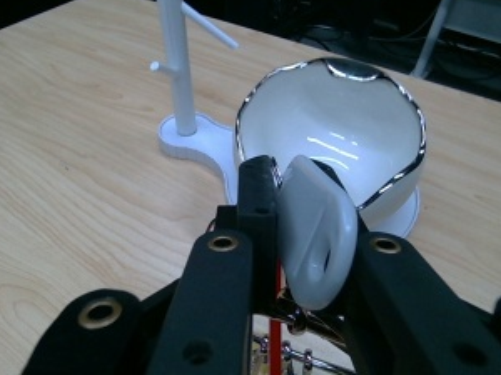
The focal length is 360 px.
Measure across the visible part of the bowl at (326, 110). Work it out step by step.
Actual size ≈ 13.1 cm
Edge pixels: (253, 90), (420, 170)
Size in pixels = sqrt((420 - 253)^2 + (170 - 90)^2) = 185 px
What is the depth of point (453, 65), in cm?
168.4
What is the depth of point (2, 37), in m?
0.541
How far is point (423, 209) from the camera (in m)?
0.317
